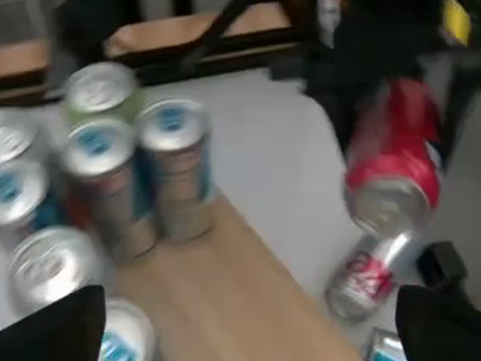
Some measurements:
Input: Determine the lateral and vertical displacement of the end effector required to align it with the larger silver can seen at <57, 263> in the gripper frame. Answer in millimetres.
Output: 100 left, 59 down
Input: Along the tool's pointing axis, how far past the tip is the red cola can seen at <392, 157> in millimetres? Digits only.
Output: 201
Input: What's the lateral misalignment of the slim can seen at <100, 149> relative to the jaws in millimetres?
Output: 82 left
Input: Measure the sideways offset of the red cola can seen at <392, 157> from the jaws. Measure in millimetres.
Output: 115 right
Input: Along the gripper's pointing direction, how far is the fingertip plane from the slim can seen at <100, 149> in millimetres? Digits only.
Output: 208
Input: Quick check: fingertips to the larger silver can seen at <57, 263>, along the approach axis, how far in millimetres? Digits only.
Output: 152
